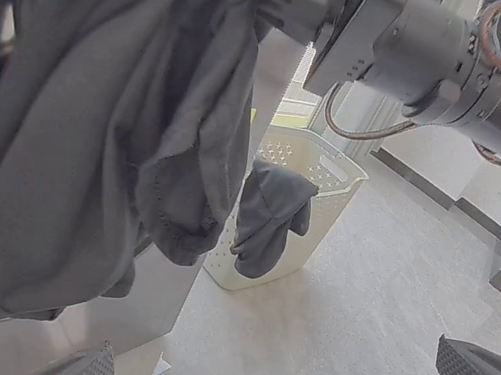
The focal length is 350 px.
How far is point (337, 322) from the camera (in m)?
0.89
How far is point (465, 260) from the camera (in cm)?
164.4
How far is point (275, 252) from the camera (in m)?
0.68
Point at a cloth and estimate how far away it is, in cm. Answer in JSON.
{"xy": [275, 209], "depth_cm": 63.4}
